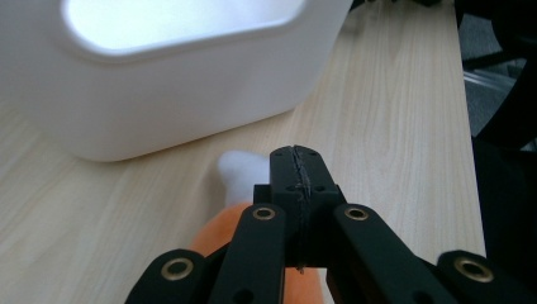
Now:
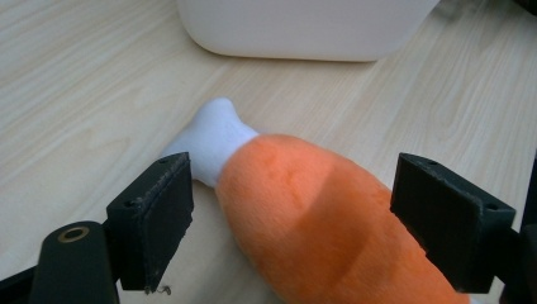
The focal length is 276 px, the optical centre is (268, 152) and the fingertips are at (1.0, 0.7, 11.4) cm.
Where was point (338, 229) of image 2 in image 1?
out of view
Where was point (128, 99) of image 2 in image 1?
[11, 258]
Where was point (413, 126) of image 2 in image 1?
[352, 166]
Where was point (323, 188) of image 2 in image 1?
out of view
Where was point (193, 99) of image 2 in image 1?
[98, 226]
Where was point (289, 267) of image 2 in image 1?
out of view
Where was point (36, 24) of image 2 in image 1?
out of view
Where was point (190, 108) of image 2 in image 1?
[98, 239]
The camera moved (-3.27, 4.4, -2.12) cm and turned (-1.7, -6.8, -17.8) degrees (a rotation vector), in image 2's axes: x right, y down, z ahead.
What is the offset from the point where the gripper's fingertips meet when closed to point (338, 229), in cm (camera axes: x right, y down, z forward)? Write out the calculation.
Same point in image 1: out of view, so can't triangulate
Estimated depth: about 10.3 cm
Right of the camera = (x - centre x) * depth / focal length = (338 - 268) * 10.3 / 276 = 2.6 cm
Down from the camera = (y - centre y) * depth / focal length = (229 - 152) * 10.3 / 276 = 2.9 cm
From the fingertips = (right, down, depth) - fingertips = (2.6, 2.9, 10.3) - (1.0, 0.7, 11.4) = (1.6, 2.2, -1.1) cm
Is that point where the fingertips would close? maybe
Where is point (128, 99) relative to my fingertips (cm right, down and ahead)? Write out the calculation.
Same point in image 1: (11, 258)
Lens distortion: small
With the camera's turn undone = (11, 258) rotated by (1.7, 6.8, 17.8) degrees = (51, 169)
Disparity in x = 51 - 128 = -77 px
Pixels from centre = 51 - 268 = -217 px
Depth = (focal length * move right - pixels from centre * move ahead) / disparity = (276 * (-3.27) - (-217) * (-2.12)) / (-77) = (-902.52 - 460.04) / (-77) = -1362.56 / (-77) = 17.7 cm
Right of the camera = (x - centre x) * depth / focal length = (128 - 268) * 17.7 / 276 = -9.0 cm
Down from the camera = (y - centre y) * depth / focal length = (99 - 152) * 17.7 / 276 = -3.4 cm
From the fingertips = (right, down, depth) - fingertips = (-9.0, -3.4, 17.7) - (1.0, 0.7, 11.4) = (-10.0, -4.1, 6.3) cm
Is that point where the fingertips would close? no
